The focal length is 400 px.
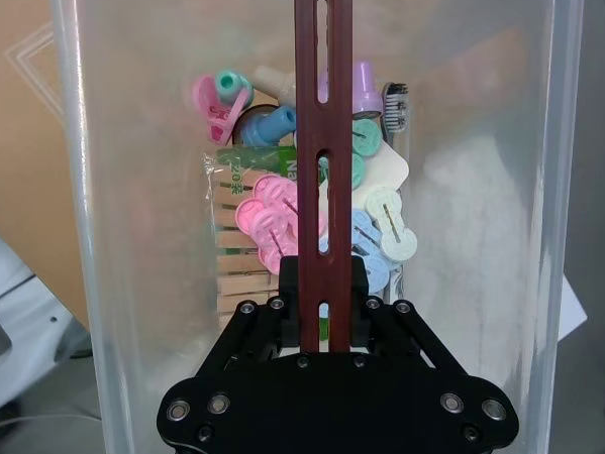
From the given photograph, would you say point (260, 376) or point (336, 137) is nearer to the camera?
point (260, 376)

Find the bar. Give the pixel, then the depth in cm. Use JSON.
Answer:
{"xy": [323, 136], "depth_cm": 14.1}

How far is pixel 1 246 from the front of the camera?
0.561 meters

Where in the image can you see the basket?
(477, 186)

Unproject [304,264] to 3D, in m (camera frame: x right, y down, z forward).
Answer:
(0.001, 0.014, 0.149)

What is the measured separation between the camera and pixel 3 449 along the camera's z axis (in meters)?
0.969

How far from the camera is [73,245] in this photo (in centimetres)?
45.2

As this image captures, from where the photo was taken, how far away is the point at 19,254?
1.445 feet

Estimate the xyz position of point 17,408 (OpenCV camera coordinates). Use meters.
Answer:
(-0.705, 0.449, 0.956)

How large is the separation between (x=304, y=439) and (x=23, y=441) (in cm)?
122.3

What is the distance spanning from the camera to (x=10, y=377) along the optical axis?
69.3cm

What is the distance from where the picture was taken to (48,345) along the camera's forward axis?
70.8cm

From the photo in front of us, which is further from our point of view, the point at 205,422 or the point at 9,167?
the point at 9,167

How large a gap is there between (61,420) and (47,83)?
92.0 cm

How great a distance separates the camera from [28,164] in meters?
0.428

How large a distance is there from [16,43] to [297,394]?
48.4 centimetres

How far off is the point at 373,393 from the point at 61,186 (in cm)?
44.8

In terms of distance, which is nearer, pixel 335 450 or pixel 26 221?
pixel 335 450

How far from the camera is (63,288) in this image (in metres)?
0.456
